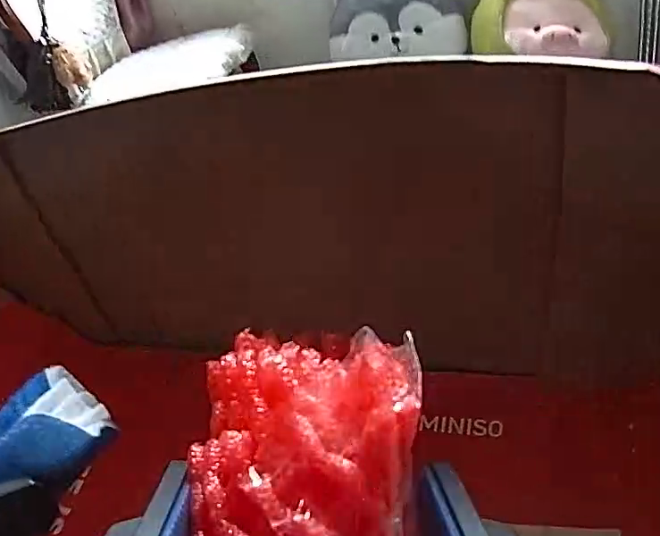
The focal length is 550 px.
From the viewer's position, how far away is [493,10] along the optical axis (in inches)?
53.90

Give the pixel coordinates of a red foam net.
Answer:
(307, 503)

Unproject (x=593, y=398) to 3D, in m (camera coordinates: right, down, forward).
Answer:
(0.111, 0.052, 0.206)

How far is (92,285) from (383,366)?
189 millimetres

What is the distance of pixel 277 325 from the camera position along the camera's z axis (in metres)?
0.236

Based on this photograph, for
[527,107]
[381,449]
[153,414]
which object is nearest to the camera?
[381,449]

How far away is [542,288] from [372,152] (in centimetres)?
7.7

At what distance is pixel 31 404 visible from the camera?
13.3cm

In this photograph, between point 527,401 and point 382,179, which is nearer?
point 382,179

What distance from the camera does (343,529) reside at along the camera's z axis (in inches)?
3.74

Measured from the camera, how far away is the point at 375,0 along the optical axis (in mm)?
1427

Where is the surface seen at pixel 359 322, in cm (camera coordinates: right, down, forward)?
(1.2, 2.2, 22.0)

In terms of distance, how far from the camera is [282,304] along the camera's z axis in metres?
0.224

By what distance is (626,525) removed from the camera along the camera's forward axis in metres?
0.166

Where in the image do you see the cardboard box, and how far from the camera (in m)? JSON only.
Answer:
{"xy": [395, 179], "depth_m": 0.167}

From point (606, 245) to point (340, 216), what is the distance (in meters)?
0.089

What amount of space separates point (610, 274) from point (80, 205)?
0.204m

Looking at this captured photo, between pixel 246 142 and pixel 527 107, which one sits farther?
pixel 246 142

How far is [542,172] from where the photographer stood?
0.152 metres
